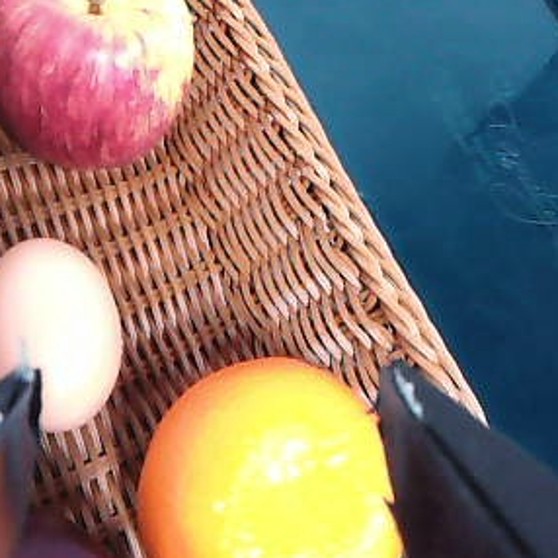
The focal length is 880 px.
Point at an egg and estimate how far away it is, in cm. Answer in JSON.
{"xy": [47, 315], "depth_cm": 26.6}
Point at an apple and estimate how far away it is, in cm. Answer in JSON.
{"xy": [90, 28], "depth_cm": 27.8}
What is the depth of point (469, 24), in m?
0.421
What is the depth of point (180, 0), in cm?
29.9
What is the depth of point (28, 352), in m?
0.262
